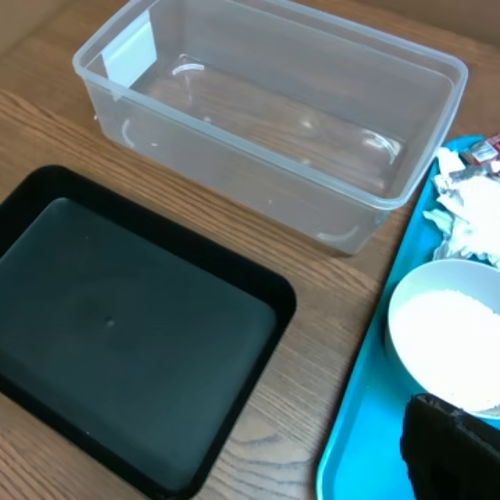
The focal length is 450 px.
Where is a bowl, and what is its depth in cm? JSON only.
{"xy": [464, 277], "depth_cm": 36.0}
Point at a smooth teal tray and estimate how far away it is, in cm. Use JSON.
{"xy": [363, 472], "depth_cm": 32.5}
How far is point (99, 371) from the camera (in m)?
0.369
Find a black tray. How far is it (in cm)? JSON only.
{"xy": [115, 320], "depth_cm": 39.0}
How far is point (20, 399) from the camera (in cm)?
36.0
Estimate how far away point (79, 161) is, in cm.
47.9
